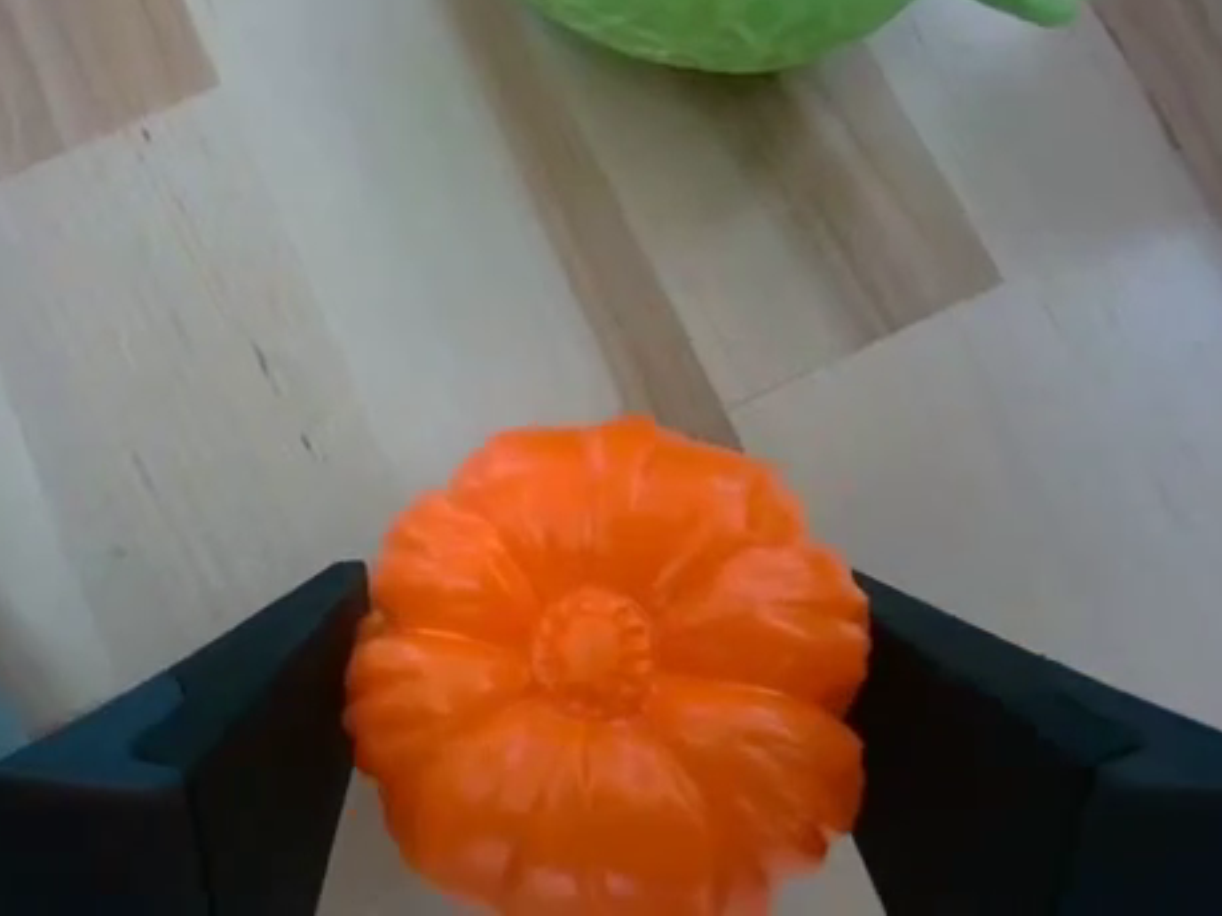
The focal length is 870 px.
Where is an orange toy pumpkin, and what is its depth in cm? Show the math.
Location: (605, 672)
Endpoints: (352, 667), (863, 667)
Size in the image = 863 − 352 = 511 px
True size ≈ 4.5 cm
Distance from the camera = focal length × true size / size in the image = 870 × 4.5 / 511 = 7.7 cm
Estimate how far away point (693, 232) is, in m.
0.119
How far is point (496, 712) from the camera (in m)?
0.073
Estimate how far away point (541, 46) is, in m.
0.125
